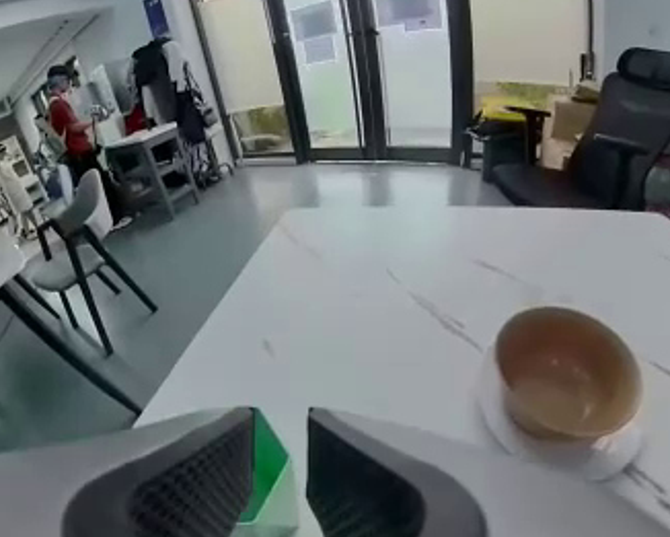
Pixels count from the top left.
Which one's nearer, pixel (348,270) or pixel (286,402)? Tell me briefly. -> Looking at pixel (348,270) and pixel (286,402), the camera sits closer to pixel (286,402).
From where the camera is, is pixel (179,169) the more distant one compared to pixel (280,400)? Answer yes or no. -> Yes.
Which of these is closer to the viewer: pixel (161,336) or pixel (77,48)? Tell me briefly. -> Of pixel (161,336) and pixel (77,48), the lower depth value goes to pixel (161,336).
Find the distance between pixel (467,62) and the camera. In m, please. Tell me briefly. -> From the lens, pixel (467,62) is about 2.08 metres away.
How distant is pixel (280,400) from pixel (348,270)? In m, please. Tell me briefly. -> Measured in 3D, the distance from pixel (348,270) to pixel (280,400) is 0.20 metres.
